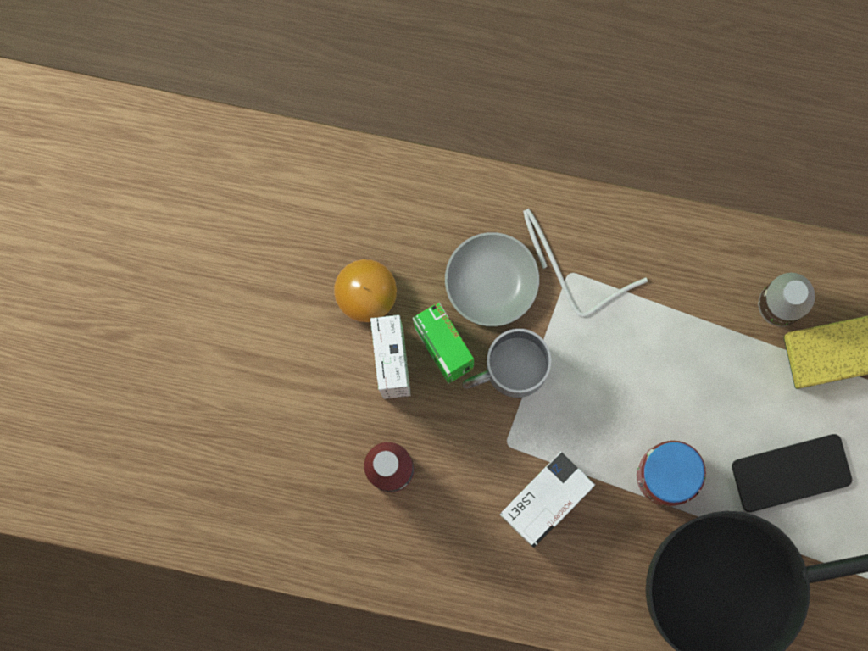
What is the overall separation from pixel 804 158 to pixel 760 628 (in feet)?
3.36

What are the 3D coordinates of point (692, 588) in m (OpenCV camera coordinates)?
(0.333, 0.339, 3.371)

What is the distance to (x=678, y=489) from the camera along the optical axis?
3.27 metres

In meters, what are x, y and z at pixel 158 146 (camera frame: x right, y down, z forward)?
(-0.362, -0.235, 3.435)

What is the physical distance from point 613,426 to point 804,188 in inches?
34.95

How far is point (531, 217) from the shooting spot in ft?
11.20

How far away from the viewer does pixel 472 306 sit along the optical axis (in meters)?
3.40

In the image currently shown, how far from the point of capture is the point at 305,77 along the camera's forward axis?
4157 millimetres

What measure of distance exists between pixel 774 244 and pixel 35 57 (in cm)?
135.2

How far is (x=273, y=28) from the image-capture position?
13.662 feet

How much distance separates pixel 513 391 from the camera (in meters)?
3.29

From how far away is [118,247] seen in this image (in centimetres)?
342.4

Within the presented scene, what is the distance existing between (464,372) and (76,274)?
0.52m

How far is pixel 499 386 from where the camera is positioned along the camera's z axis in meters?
3.29

